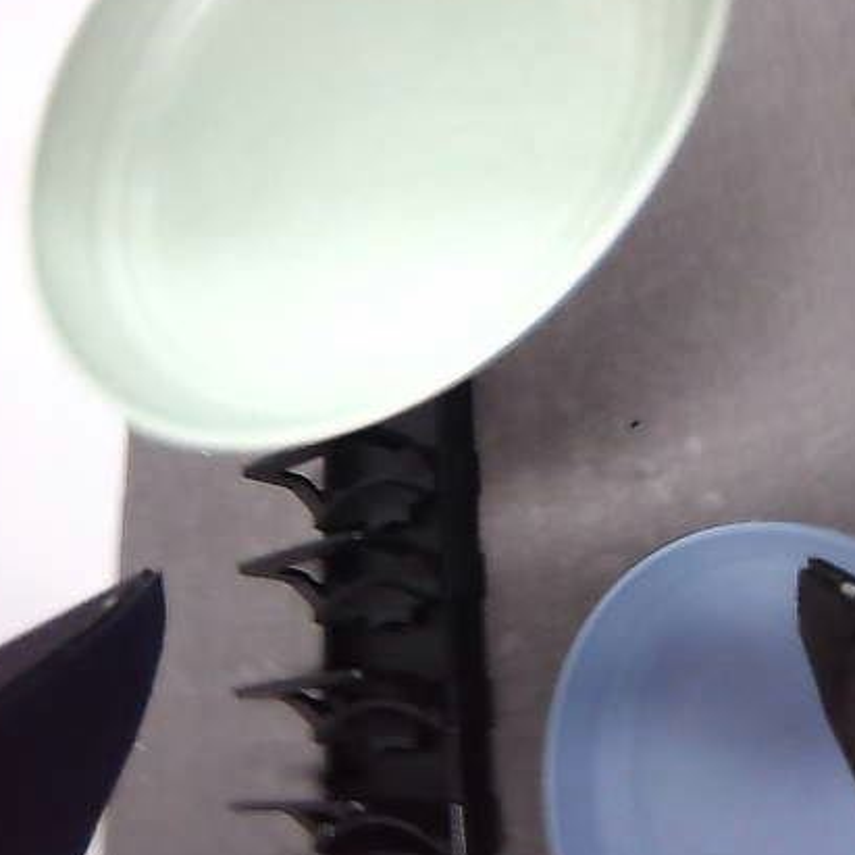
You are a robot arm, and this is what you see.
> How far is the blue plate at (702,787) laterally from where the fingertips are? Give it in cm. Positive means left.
-8.5
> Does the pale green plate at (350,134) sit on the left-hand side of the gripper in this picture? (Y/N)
Y
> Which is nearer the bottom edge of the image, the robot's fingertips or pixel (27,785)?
pixel (27,785)
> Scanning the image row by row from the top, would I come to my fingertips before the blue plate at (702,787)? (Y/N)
Y
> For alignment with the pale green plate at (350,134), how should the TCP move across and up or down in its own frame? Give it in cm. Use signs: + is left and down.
4.2, -4.8
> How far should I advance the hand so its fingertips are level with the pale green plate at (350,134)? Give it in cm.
19.1
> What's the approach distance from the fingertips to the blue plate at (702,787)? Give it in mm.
181
